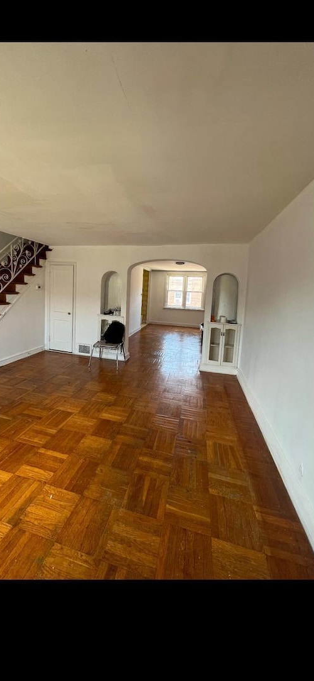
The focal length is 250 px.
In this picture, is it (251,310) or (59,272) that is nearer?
(251,310)

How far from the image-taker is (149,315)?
916cm

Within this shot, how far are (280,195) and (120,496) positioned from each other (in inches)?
105

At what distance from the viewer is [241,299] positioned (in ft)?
14.1

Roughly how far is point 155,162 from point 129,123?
408mm

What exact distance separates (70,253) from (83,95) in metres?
4.17

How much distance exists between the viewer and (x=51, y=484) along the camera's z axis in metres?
1.92

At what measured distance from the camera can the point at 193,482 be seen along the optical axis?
2073mm

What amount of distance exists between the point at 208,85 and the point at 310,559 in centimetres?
240

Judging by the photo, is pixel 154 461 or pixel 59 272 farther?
pixel 59 272

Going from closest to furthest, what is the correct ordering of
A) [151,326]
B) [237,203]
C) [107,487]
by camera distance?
[107,487], [237,203], [151,326]

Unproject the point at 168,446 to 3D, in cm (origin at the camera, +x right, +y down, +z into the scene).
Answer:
(10, 96, 248)

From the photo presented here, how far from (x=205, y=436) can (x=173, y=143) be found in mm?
2537

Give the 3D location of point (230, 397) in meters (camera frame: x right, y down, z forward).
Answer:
(1.01, 0.75, 3.64)

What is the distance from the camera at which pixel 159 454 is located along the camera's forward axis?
235 cm

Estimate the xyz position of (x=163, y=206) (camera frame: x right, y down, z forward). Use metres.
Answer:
(0.06, -1.38, 2.38)

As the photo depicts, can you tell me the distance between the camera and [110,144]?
1330 millimetres

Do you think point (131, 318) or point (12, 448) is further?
point (131, 318)

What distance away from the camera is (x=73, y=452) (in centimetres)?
228

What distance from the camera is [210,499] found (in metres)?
1.93

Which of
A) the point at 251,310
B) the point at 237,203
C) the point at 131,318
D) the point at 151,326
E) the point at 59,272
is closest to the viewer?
the point at 237,203

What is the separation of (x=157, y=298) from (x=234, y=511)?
7.70m

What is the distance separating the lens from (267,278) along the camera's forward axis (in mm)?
2885
